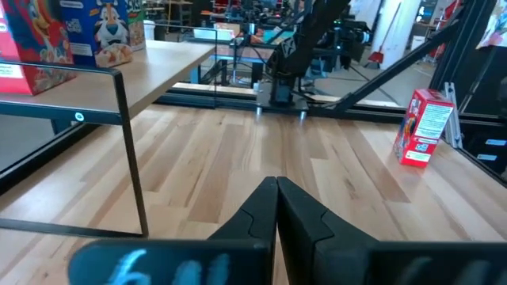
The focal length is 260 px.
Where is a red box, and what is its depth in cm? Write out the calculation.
Pixel: (430, 108)
Endpoints: (405, 164), (437, 91)
Span in pixels = √((437 - 405)² + (164 - 91)²) = 80 px
Actual span ≈ 13.5 cm
Depth = focal length · actual span / span in pixels = 260 · 13.5 / 80 = 43.9 cm
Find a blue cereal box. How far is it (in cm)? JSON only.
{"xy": [97, 22], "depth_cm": 29.4}
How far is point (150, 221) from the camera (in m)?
0.302
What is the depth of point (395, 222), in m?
0.332
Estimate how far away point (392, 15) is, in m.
4.646
